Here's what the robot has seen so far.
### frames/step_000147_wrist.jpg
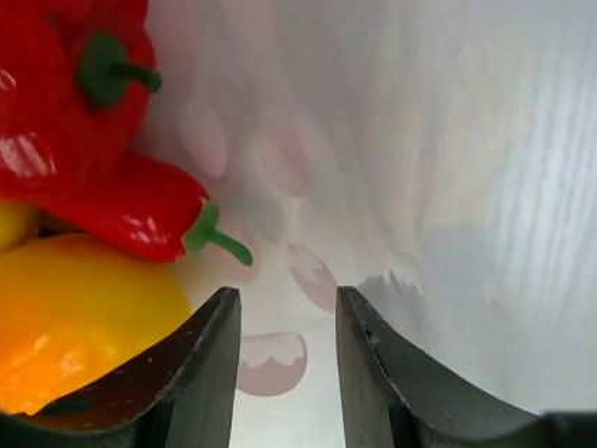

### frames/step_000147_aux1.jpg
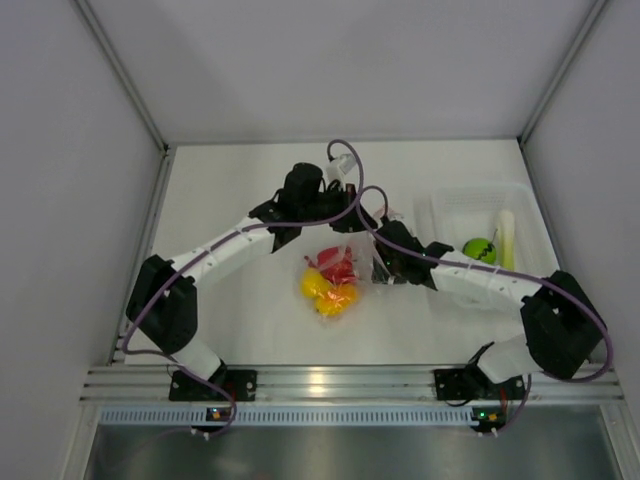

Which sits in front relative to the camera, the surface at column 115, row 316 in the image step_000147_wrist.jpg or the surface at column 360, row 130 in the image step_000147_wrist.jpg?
surface at column 115, row 316 in the image step_000147_wrist.jpg
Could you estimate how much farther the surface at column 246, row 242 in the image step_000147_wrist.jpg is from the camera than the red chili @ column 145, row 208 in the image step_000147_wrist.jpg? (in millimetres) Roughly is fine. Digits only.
42
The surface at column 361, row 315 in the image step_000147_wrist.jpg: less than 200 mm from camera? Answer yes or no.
yes
